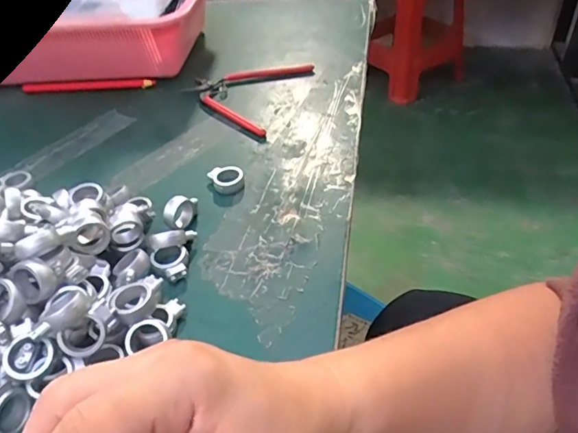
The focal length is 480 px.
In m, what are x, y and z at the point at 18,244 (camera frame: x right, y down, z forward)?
(-0.159, 0.016, 0.283)

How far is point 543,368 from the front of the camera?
10.21 inches

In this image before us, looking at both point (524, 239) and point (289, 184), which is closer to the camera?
point (289, 184)

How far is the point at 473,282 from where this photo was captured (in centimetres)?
122.8

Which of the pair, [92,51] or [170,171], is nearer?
[170,171]

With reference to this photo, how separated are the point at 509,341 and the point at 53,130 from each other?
0.487m

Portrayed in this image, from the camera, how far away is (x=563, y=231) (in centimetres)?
135.5

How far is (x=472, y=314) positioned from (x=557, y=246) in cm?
118.6

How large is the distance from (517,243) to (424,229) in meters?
0.241

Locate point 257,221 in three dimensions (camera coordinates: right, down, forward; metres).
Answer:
(-0.024, 0.004, 0.370)

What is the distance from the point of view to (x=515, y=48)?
2.179 metres

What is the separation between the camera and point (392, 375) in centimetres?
22.9

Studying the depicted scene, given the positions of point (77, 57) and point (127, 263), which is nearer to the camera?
point (127, 263)

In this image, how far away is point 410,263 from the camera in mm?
1270

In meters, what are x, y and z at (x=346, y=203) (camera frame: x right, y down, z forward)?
(0.045, -0.011, 0.378)

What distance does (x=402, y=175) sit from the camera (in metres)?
1.499

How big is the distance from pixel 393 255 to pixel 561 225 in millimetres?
526

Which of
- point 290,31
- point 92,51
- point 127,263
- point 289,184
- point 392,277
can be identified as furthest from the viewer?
point 392,277

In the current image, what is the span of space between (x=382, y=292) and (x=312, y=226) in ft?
2.991

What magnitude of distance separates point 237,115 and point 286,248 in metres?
0.190

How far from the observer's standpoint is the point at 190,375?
16.6cm

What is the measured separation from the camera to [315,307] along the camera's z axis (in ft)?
1.006

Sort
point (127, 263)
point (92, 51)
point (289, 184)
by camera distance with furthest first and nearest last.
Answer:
1. point (92, 51)
2. point (289, 184)
3. point (127, 263)
